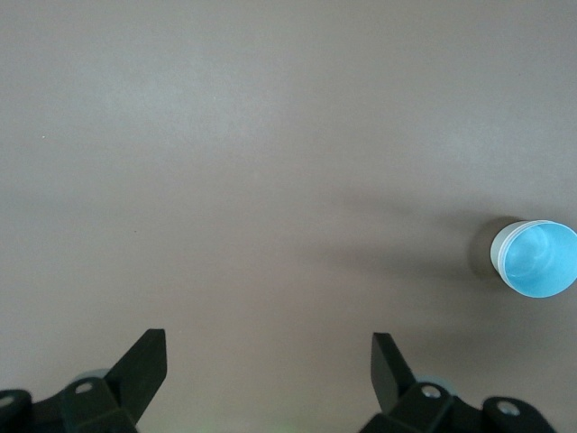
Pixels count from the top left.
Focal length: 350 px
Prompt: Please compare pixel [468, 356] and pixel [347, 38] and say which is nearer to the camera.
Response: pixel [347, 38]

